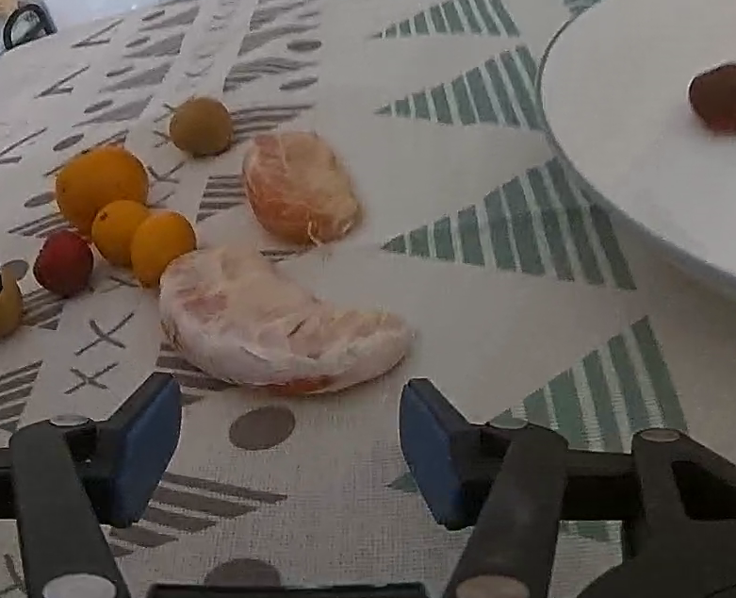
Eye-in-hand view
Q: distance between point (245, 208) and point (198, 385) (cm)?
Around 8.6 cm.
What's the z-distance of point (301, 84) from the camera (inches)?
Around 12.7 in.
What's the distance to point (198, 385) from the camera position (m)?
Around 0.205 m.
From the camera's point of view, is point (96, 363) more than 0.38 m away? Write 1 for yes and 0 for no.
0
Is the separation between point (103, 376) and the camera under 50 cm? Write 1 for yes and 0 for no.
1
